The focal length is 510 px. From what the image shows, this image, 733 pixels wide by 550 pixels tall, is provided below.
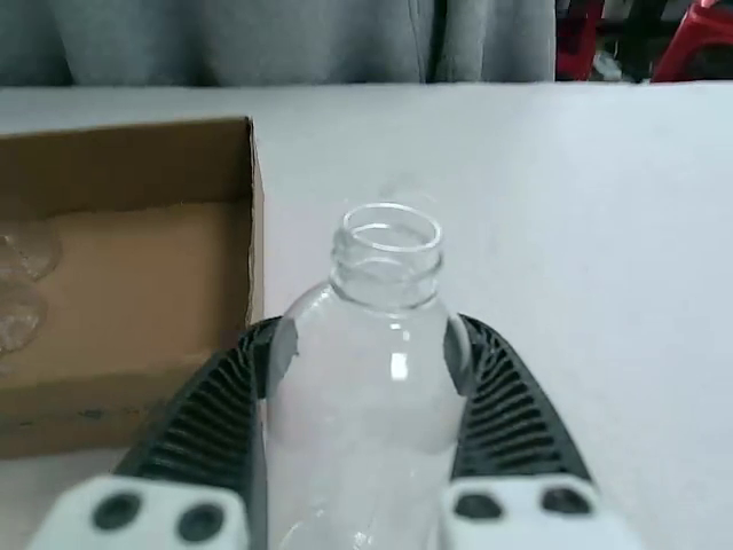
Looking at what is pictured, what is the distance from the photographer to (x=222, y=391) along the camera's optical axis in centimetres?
10.6

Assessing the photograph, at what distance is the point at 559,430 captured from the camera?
9.3cm

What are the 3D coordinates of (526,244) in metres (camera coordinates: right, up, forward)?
(0.094, 0.020, 0.332)

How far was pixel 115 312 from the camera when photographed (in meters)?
0.278

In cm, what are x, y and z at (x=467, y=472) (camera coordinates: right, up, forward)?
(1.5, -3.3, 8.6)

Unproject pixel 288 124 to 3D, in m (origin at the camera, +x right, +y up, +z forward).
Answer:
(-0.072, 0.118, 0.403)

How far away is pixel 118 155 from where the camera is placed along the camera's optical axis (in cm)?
29.8

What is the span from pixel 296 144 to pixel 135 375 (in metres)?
0.240

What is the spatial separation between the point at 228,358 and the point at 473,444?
2.28 inches

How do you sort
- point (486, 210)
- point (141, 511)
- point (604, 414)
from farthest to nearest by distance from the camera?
point (486, 210) > point (604, 414) > point (141, 511)

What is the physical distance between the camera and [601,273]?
32.3 cm

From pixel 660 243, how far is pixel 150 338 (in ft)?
1.058

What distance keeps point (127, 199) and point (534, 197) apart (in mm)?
272

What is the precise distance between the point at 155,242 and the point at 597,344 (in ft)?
0.863

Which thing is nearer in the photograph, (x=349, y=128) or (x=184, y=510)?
(x=184, y=510)

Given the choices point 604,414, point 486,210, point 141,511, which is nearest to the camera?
point 141,511

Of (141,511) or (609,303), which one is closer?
(141,511)

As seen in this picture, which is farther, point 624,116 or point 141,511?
point 624,116

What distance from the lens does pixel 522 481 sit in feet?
0.262

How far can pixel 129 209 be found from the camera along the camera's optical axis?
1.089 ft

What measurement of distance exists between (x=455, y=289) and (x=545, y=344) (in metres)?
0.057

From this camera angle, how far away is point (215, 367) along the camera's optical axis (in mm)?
113

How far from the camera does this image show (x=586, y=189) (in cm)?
38.4
